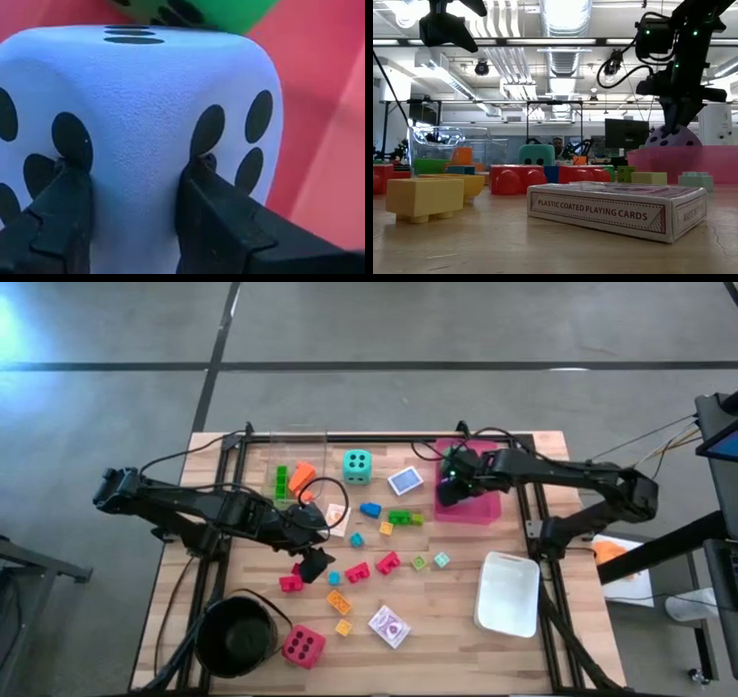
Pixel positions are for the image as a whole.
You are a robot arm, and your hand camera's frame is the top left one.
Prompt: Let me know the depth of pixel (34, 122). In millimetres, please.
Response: 95 millimetres

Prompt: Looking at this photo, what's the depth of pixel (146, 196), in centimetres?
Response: 8.8 centimetres

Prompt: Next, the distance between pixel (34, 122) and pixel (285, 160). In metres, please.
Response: 0.158 metres

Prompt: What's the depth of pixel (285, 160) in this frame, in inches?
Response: 8.8 inches

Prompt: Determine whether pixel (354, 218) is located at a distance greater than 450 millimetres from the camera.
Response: no

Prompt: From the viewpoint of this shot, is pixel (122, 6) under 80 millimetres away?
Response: no

